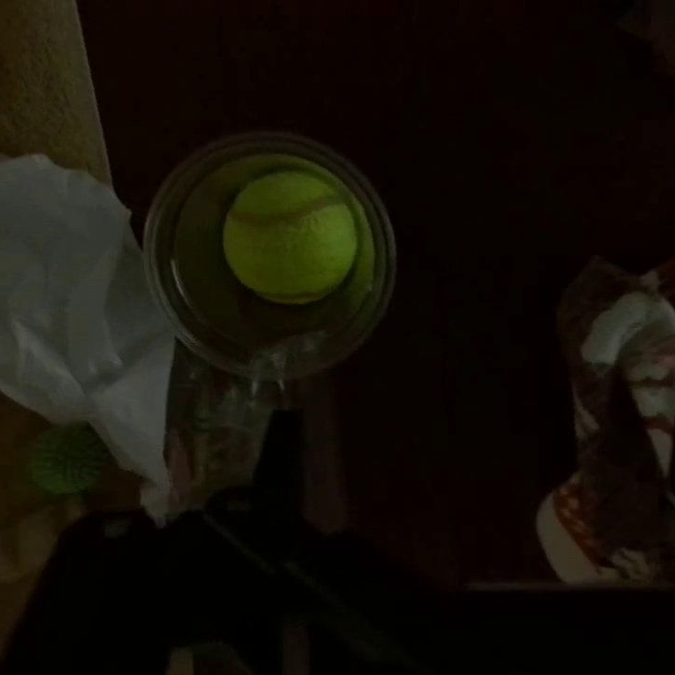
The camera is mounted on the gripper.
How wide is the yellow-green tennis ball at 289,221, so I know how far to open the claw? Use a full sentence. The width of the yellow-green tennis ball at 289,221 is 2.2 inches.
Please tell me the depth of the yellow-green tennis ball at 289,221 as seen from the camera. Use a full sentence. In this image, the depth of the yellow-green tennis ball at 289,221 is roughly 10.7 inches.
